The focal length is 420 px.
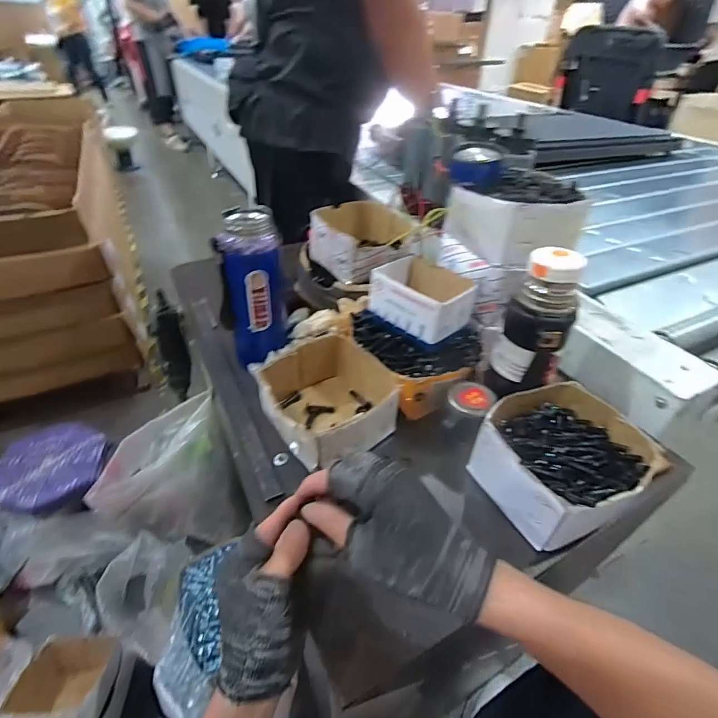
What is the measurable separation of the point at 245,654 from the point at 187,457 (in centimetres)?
44.4

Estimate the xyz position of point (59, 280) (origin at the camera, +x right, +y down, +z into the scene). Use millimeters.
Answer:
(-779, -204, 1082)

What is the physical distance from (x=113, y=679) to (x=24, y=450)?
502 millimetres

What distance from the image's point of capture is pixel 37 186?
1.209m

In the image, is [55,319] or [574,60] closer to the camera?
[55,319]

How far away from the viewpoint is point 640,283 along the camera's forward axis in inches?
31.10

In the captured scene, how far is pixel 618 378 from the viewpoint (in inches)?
23.15

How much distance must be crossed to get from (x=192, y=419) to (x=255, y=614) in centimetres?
43.9

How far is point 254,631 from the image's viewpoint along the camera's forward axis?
0.302 metres

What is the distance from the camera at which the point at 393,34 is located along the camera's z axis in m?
0.886

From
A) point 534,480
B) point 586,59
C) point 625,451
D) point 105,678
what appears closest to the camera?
point 534,480

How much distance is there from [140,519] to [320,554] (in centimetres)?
53.8

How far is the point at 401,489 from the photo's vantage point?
295 mm

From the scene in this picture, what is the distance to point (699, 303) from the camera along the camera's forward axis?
760 mm

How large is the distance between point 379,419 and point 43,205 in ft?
4.330

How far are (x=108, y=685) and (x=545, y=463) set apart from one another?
2.586ft

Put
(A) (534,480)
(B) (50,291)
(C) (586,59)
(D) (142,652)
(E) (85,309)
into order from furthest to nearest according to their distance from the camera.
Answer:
(C) (586,59), (E) (85,309), (B) (50,291), (D) (142,652), (A) (534,480)

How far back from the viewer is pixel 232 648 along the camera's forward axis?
304 millimetres

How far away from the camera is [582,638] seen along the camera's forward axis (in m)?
0.270

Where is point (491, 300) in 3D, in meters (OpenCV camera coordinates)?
(0.179, -0.079, 0.559)

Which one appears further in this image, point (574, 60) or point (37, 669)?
point (574, 60)

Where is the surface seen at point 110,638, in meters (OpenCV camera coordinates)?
(-0.483, 0.542, 0.806)

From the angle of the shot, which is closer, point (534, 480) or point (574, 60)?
point (534, 480)
